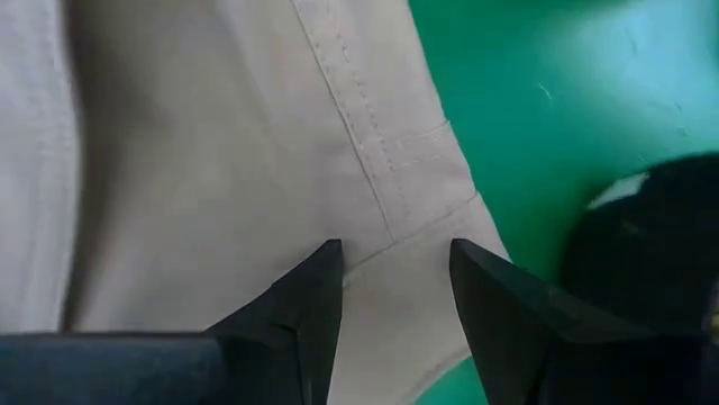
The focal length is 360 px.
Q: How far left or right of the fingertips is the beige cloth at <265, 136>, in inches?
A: 1.4 inches left
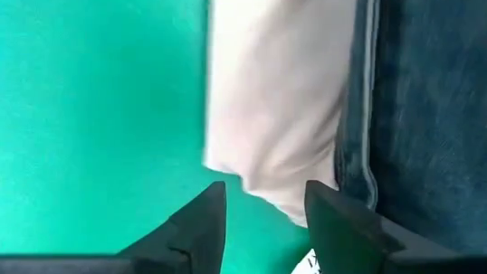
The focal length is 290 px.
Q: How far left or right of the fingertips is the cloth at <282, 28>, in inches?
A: 0.4 inches right
